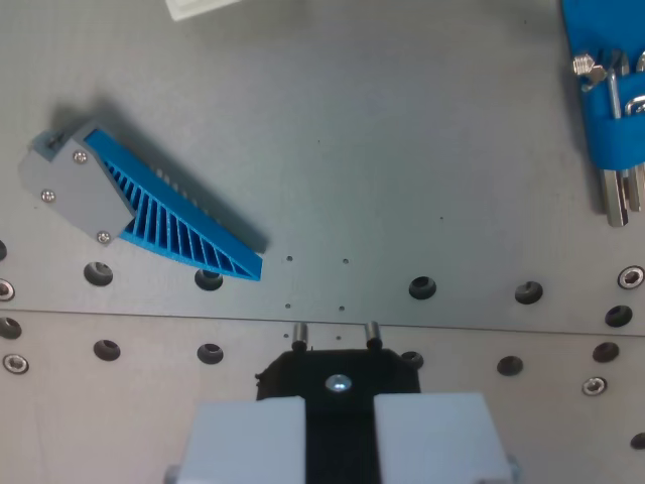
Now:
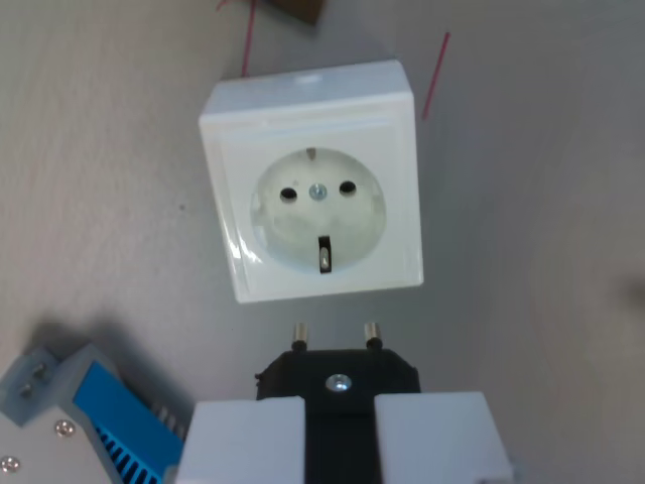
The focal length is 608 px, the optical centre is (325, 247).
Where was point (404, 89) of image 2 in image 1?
out of view
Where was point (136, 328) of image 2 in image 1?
[124, 100]
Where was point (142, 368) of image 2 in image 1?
[135, 136]
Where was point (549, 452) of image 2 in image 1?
[458, 161]
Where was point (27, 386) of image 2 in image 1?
[52, 139]
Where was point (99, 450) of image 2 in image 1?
[108, 175]
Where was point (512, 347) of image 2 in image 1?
[406, 68]
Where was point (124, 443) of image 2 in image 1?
[127, 174]
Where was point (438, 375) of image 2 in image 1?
[356, 104]
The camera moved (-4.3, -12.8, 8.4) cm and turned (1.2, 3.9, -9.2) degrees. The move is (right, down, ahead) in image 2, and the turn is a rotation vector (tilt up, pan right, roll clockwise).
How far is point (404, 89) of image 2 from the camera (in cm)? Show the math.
In image 1: out of view, so can't triangulate
Depth ≈ 17.1 cm
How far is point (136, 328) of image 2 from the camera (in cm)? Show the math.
In image 1: (124, 100)
Lens distortion: small
With the camera's turn undone = (124, 100) rotated by (-1.2, -3.9, 9.2) degrees = (104, 76)
Parallax in y = 76 - 328 = -252 px
Pixels from centre = 76 - 247 = -171 px
Depth = (focal length × move down - pixels from centre × move ahead) / parallax = (608 × (-12.8) - (-171) × 8.4) / (-252) = (-7782.4 - (-1436.4)) / (-252) = -6346 / (-252) = 25.2 cm
